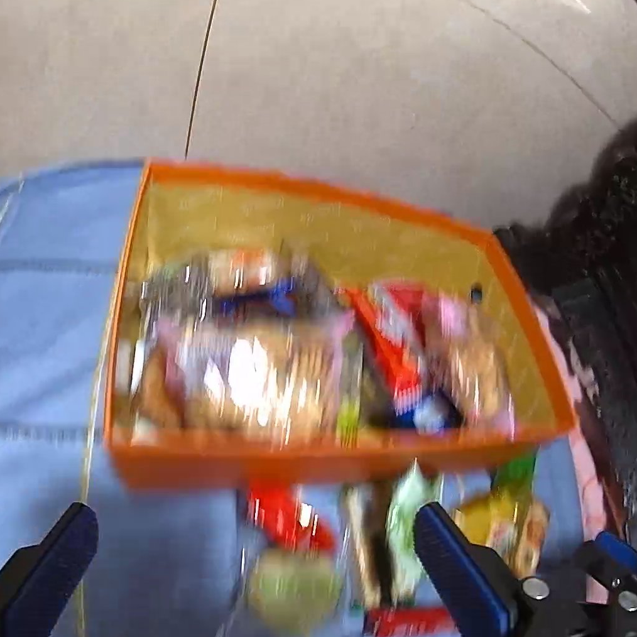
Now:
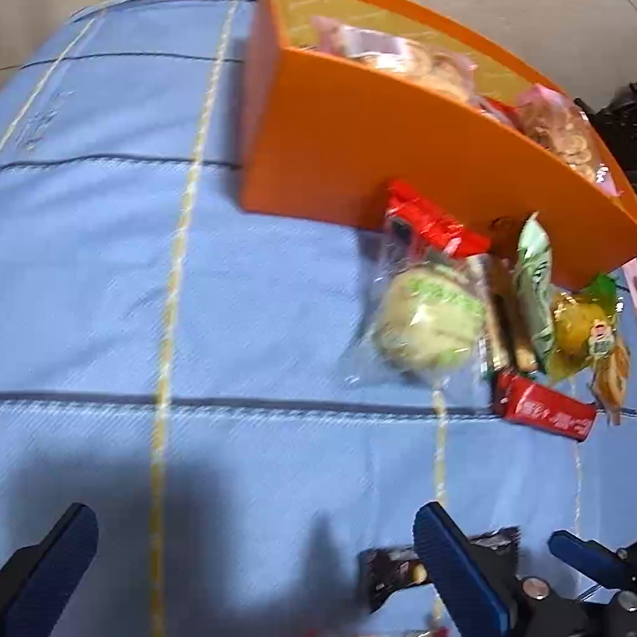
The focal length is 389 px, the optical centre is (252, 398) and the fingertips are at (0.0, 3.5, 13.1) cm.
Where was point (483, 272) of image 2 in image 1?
[363, 512]
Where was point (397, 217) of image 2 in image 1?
[257, 520]
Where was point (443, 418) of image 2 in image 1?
out of view
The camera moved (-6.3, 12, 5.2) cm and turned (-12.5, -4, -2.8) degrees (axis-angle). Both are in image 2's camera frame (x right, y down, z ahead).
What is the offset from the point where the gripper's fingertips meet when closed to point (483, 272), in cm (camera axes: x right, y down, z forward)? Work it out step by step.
In image 1: (363, 512)
Lens distortion: too large to triangulate
Depth ~ 22.6 cm
Right of the camera ~ 16.1 cm
Down from the camera ~ -8.8 cm
From the fingertips = (right, down, depth) - fingertips = (16.1, -8.8, 22.6) - (0.0, 3.5, 13.1) = (16.1, -12.3, 9.5) cm
Between the fingers? no
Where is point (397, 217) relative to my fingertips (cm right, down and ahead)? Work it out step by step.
In image 1: (257, 520)
Lens distortion: too large to triangulate
Depth ~ 18.4 cm
Right of the camera ~ 7.8 cm
Down from the camera ~ -9.9 cm
From the fingertips = (right, down, depth) - fingertips = (7.8, -9.9, 18.4) - (0.0, 3.5, 13.1) = (7.8, -13.4, 5.3) cm
Between the fingers? no
